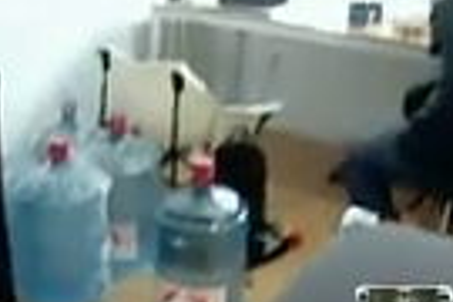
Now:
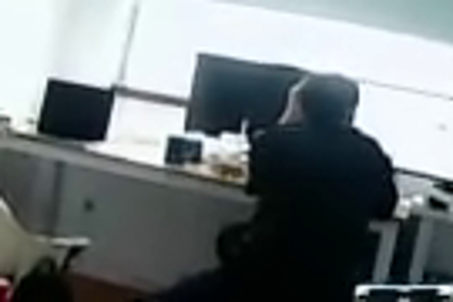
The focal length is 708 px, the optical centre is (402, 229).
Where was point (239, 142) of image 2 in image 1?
[420, 3]
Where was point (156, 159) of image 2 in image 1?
[338, 24]
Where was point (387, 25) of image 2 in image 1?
out of view
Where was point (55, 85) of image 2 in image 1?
out of view
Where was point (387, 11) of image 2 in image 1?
out of view
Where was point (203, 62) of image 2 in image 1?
out of view
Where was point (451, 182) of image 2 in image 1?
out of view
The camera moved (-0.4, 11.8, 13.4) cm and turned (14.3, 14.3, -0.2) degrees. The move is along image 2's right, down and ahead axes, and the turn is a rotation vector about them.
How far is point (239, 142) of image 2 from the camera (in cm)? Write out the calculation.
Same point in image 1: (420, 3)
Lens distortion: too large to triangulate
Depth by eye ≈ 280.6 cm
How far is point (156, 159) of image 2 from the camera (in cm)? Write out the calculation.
Same point in image 1: (338, 24)
Lens distortion: too large to triangulate
Depth by eye ≈ 257.0 cm
